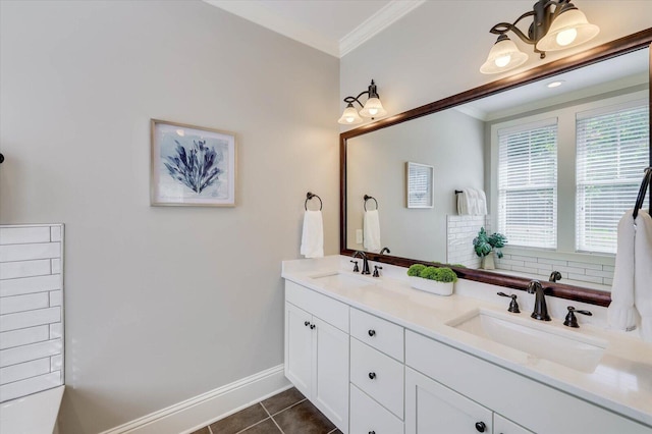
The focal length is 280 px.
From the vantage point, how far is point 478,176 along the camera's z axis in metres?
1.53

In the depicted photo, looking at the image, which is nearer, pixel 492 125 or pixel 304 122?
pixel 492 125

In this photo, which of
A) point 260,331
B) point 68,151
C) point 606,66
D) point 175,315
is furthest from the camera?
point 260,331

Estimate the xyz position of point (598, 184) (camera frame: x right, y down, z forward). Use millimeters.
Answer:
(1103, -130, 1153)

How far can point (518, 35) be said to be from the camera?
1288mm

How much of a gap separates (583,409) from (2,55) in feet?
8.30

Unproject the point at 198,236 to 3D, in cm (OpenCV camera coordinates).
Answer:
(-79, 12, 176)

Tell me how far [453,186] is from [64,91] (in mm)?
2078

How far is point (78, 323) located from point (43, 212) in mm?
571

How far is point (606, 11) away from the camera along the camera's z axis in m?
1.12

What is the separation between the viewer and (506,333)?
127 cm

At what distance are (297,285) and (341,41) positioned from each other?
1.96 m

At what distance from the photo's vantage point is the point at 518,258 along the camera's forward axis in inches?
55.2

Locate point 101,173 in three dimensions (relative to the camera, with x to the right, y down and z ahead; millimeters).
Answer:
(-1166, -225, 1479)

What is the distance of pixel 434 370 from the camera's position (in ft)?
3.65

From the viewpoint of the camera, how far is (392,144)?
6.62 feet

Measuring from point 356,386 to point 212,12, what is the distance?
93.1 inches

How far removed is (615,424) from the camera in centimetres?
73

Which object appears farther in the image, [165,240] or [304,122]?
[304,122]

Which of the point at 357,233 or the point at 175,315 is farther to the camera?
the point at 357,233

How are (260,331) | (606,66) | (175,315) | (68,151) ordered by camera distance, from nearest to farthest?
(606,66) < (68,151) < (175,315) < (260,331)

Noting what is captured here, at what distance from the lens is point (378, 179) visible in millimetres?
2135

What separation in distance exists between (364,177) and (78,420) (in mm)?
2187
